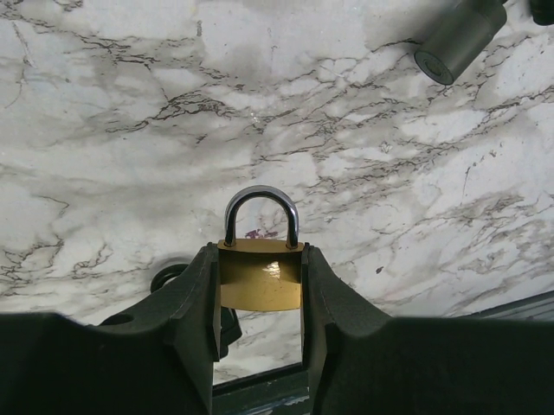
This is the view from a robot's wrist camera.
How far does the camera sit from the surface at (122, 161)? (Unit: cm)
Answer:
18.5 centimeters
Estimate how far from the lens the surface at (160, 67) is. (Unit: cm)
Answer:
16.4 centimeters
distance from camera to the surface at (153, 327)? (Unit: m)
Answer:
0.062 meters
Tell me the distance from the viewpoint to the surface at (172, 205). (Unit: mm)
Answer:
213 millimeters
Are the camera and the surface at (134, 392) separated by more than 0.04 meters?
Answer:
yes
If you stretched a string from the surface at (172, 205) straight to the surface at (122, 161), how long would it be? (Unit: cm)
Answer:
4.1 centimeters
